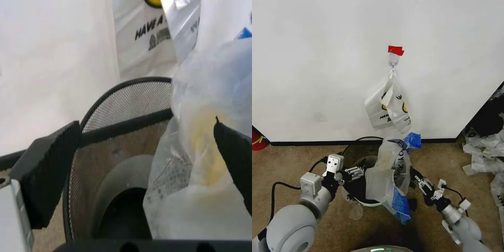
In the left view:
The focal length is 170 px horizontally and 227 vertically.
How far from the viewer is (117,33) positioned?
0.38 metres

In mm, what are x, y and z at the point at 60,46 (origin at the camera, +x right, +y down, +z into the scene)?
(-150, -135, 393)

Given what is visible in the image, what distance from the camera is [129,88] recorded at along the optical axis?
29.3cm

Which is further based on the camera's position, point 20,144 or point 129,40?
point 20,144

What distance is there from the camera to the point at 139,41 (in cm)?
42.2

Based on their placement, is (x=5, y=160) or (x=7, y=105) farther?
(x=5, y=160)

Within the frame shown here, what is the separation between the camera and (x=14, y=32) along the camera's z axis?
0.34 metres

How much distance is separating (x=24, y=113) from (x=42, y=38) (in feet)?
0.59

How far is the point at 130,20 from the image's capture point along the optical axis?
0.38 meters

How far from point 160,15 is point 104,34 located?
5.51 inches

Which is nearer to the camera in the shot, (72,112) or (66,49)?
(66,49)

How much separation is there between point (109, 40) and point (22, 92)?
237 mm

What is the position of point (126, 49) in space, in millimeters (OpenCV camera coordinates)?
(1, -140, 416)

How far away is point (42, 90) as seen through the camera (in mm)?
447

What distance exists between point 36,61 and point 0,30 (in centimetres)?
7.6

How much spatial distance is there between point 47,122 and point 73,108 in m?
0.08

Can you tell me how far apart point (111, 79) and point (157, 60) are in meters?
0.14

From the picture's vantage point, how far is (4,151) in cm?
54.0

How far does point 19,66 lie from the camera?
1.276 feet

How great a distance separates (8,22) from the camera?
33.0 centimetres

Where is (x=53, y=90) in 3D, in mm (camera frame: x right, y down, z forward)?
(-192, -70, 458)
